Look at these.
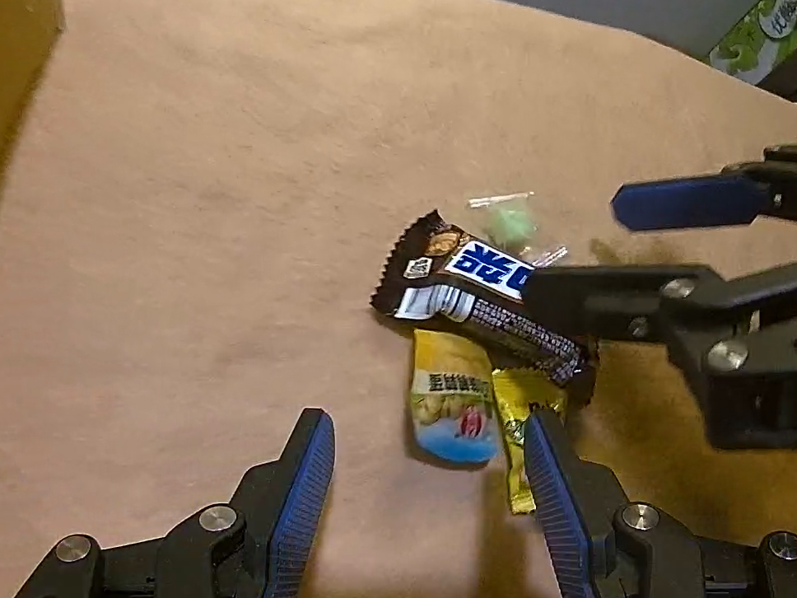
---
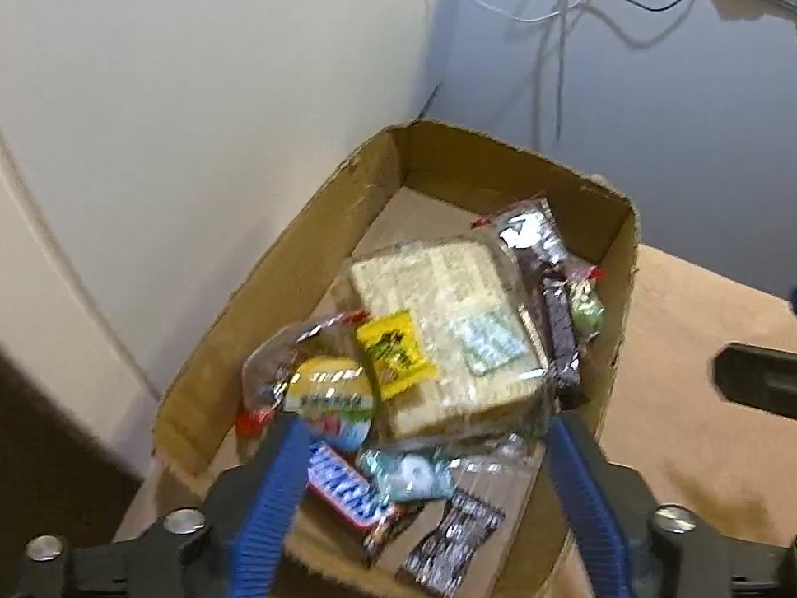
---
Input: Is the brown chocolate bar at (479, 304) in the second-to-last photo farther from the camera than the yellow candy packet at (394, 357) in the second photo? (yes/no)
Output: No.
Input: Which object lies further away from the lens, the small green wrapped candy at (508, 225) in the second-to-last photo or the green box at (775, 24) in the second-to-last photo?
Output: The green box.
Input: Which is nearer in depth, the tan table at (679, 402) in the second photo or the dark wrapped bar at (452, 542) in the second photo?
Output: The dark wrapped bar.
